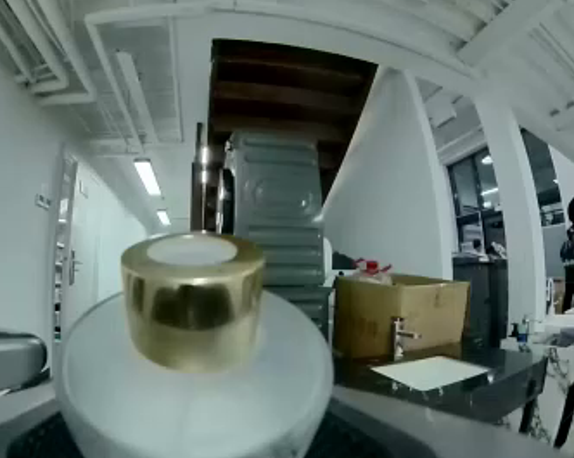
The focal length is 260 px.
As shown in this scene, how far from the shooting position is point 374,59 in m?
1.749

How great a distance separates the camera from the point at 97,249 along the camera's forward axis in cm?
253.4

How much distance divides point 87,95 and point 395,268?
254.6cm

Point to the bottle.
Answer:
(194,410)

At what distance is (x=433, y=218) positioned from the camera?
65.80 inches

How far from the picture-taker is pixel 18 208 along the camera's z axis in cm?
114.9

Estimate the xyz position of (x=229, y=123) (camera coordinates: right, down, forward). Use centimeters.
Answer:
(-42.1, -84.5, 200.1)

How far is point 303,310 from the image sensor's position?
4.238ft

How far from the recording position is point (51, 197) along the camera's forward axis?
1564 mm

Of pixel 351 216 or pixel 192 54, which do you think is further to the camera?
pixel 351 216

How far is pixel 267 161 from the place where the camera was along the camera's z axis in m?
1.363

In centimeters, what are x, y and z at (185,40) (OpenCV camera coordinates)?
(-53.8, -119.8, 138.5)

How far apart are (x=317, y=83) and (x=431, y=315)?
5.782 ft

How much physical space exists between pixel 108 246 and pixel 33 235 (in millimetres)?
1716

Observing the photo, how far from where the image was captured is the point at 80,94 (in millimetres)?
1406

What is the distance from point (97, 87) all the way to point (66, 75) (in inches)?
17.24

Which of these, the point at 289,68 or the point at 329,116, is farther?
the point at 329,116

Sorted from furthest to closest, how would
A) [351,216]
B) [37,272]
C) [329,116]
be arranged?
[351,216]
[329,116]
[37,272]
